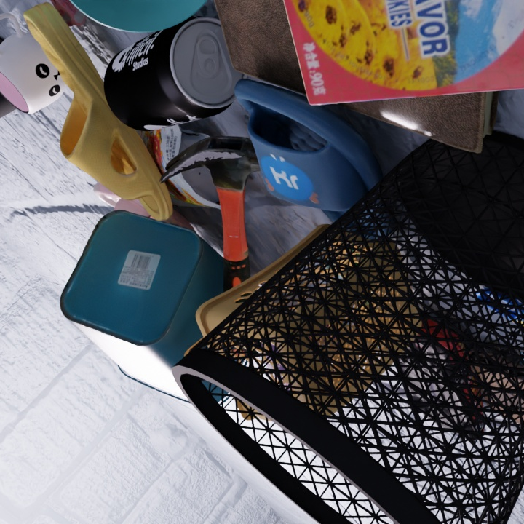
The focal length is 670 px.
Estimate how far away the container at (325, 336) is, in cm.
63.7
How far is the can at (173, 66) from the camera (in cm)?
58.5
